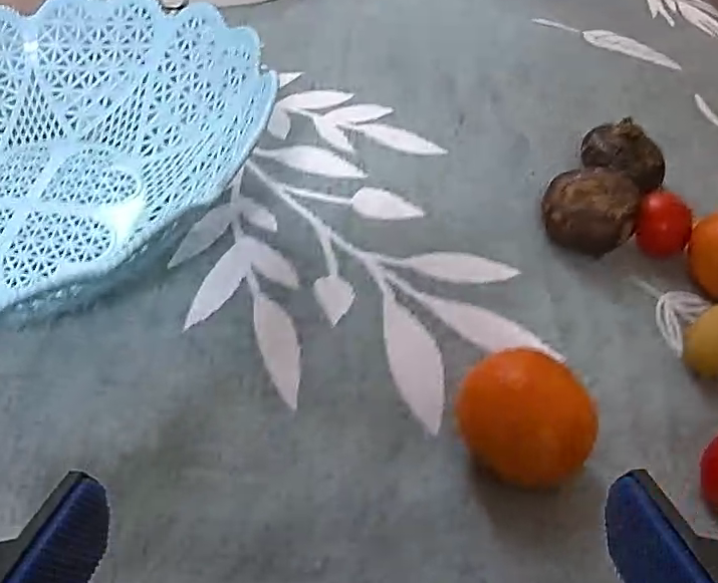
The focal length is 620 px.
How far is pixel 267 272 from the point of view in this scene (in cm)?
22.3

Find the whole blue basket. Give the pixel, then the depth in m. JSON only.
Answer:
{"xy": [17, 176], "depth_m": 0.249}

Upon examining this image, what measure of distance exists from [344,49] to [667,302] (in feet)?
0.79

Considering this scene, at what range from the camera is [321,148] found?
0.28 metres

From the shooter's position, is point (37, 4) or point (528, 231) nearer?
point (528, 231)

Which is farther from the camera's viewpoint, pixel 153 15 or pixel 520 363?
pixel 153 15

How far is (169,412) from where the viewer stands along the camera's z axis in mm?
177

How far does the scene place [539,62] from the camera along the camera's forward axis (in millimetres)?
356

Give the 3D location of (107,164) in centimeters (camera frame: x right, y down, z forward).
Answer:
(-11.3, -5.8, 26.0)

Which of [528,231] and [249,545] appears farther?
[528,231]

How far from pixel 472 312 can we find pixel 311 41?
0.23 meters

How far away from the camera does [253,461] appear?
168 mm

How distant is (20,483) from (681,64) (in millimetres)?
458

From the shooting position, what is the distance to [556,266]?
23.2cm

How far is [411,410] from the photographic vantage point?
18.4 centimetres

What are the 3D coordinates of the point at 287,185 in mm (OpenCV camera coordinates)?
(-30, -46, 262)

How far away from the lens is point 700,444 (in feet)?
0.58

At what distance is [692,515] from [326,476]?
0.361 ft
